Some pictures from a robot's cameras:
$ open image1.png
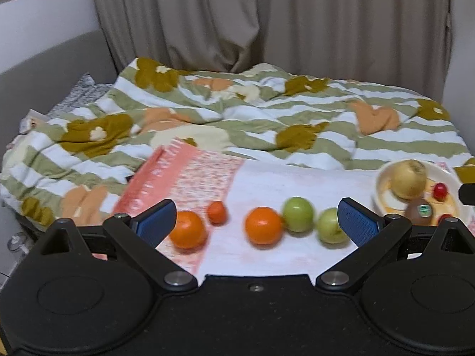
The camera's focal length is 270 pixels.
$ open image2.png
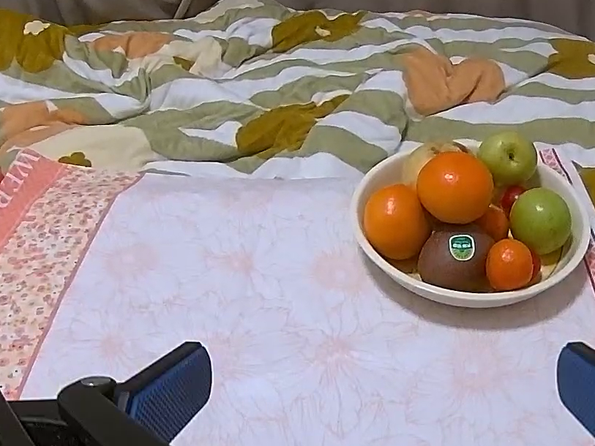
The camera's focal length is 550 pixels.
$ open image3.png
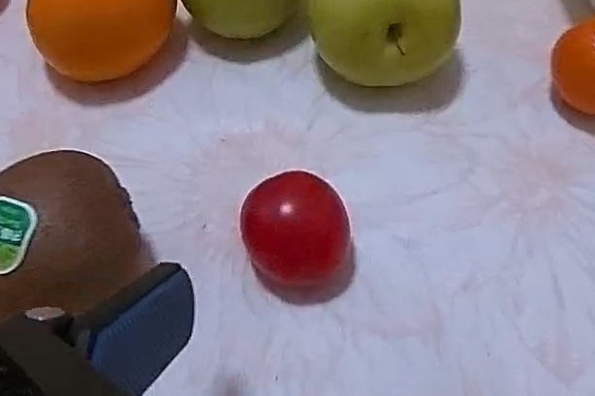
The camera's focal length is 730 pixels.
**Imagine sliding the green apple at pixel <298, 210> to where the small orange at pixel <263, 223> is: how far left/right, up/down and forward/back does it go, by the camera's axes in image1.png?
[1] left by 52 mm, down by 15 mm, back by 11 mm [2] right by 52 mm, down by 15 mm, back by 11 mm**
1

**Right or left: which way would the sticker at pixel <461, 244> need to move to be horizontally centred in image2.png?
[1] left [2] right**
1

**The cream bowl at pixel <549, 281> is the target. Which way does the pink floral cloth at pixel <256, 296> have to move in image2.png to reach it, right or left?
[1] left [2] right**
2

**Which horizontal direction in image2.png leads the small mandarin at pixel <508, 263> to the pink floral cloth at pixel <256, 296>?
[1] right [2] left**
2

